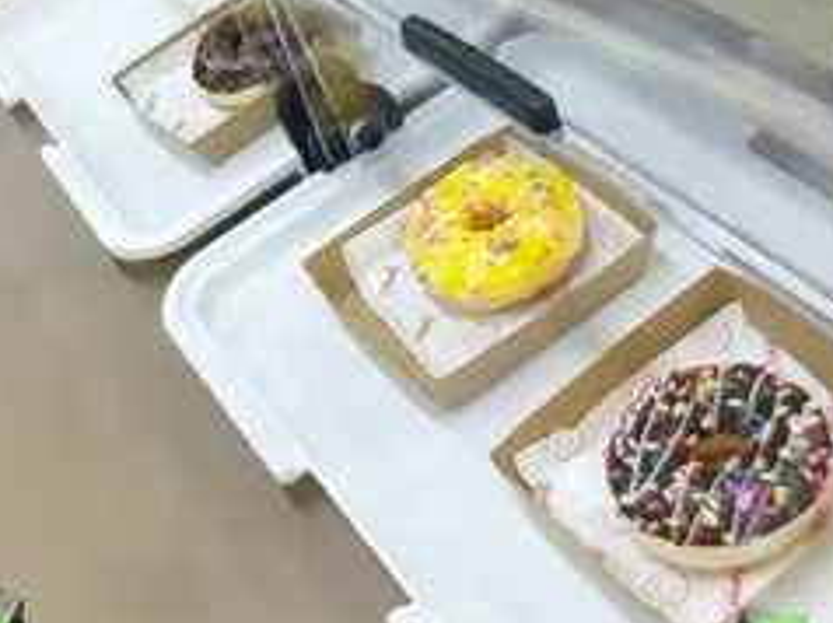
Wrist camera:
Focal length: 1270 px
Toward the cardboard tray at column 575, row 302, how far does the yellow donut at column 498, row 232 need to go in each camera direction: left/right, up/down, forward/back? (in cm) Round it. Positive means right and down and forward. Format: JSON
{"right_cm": 3, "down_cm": 3, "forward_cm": -3}

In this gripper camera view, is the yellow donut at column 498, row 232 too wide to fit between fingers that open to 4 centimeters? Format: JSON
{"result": true}

